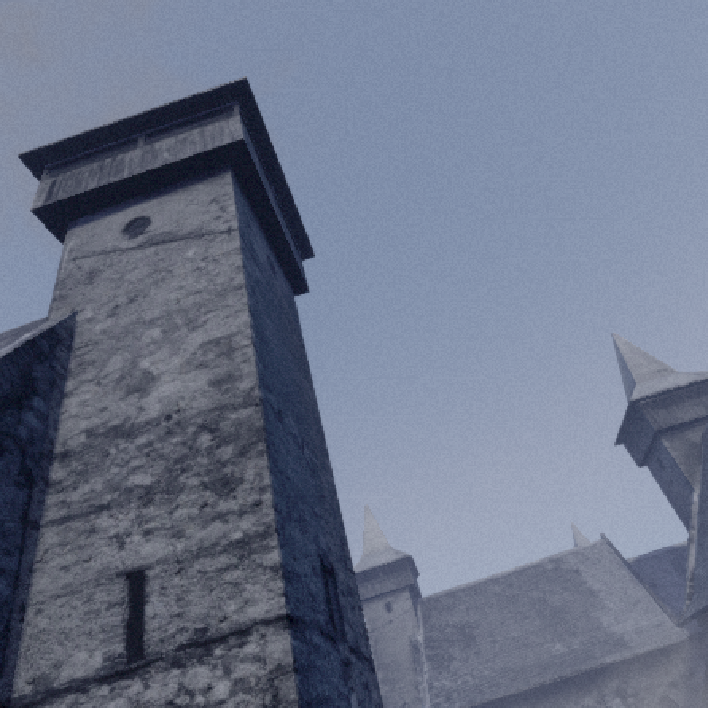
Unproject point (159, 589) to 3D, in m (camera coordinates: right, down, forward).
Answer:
(-1.77, 2.13, 4.71)

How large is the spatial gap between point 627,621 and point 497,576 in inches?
304

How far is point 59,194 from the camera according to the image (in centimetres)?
866

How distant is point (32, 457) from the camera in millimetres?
5629

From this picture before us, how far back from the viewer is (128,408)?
6068 mm

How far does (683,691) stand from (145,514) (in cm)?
2936

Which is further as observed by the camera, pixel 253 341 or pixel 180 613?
pixel 253 341

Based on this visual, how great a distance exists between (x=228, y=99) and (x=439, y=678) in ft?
96.3

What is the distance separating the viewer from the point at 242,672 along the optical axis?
416 cm

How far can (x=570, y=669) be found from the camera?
25.6 meters

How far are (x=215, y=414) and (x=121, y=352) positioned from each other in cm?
190

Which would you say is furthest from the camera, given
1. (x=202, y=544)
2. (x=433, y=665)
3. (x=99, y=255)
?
(x=433, y=665)

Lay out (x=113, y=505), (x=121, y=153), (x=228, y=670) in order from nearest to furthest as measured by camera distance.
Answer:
1. (x=228, y=670)
2. (x=113, y=505)
3. (x=121, y=153)

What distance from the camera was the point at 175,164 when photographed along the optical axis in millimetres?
8522

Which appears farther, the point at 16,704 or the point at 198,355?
the point at 198,355

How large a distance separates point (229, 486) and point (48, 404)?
107 inches

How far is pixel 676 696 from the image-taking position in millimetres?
24237

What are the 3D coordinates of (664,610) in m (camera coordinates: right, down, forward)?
(15.89, 13.07, 26.67)

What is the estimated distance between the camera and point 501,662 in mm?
27250

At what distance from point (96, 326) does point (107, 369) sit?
2.99 feet

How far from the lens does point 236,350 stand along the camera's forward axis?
20.2 ft

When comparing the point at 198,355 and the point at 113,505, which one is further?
the point at 198,355

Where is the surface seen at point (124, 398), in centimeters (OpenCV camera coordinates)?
(-277, 52, 617)
